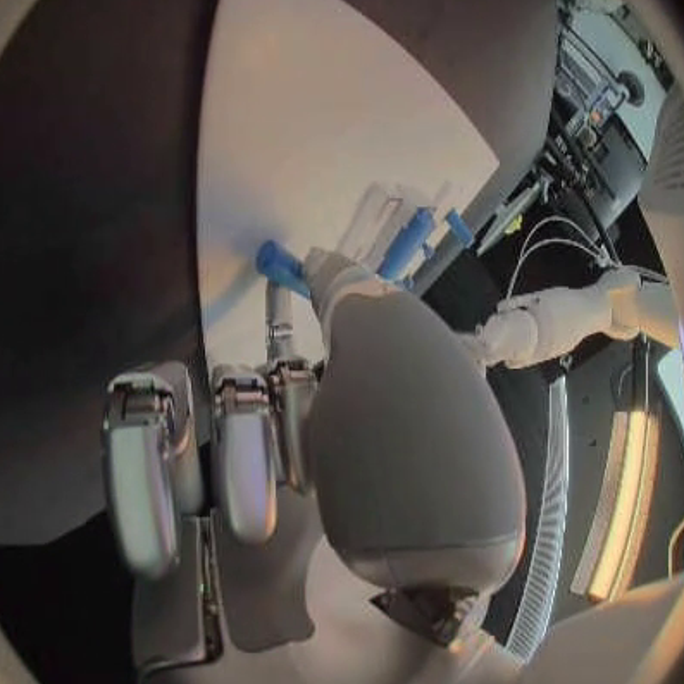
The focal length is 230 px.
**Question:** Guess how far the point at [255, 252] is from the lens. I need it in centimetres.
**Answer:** ~11.6 cm.

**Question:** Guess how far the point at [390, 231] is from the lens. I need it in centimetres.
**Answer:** ~17.2 cm.

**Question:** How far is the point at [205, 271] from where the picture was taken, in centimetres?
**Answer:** ~9.9 cm.

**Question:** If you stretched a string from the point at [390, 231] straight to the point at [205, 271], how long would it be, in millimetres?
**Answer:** ~134 mm.

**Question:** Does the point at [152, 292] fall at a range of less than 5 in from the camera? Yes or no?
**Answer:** Yes.

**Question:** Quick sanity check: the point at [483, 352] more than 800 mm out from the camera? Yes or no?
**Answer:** No.

